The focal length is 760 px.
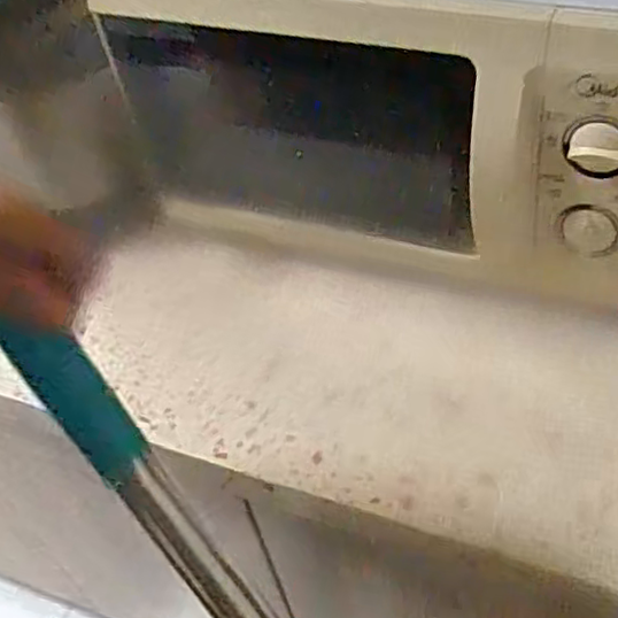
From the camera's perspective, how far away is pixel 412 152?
1.998 ft

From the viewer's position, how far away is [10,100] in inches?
28.32

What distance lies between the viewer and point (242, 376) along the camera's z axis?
0.65 meters

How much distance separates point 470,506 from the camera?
530mm

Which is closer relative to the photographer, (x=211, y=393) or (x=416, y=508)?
(x=416, y=508)

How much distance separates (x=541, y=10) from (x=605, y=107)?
2.96 inches

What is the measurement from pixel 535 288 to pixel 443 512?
0.20 m

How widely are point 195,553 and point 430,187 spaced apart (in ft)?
1.19

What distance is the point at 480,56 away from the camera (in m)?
0.48

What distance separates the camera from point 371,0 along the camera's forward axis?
508mm

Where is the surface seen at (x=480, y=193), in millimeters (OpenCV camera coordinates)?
(134, -90, 567)

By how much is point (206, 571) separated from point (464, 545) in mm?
202

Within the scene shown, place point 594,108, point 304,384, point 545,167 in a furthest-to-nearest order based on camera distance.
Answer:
point 304,384
point 545,167
point 594,108

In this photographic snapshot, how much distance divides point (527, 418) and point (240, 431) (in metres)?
0.22

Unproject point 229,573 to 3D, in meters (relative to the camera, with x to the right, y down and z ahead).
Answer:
(-0.037, 0.131, 0.395)

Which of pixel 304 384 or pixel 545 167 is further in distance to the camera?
pixel 304 384

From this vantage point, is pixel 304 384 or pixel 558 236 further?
pixel 304 384

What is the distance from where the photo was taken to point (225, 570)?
15.51 inches

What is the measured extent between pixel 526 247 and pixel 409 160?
122 mm

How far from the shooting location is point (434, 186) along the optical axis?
0.63m

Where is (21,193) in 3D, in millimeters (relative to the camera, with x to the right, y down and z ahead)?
(-268, -113, 763)

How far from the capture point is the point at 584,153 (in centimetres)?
49.3

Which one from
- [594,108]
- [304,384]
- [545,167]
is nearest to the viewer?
[594,108]
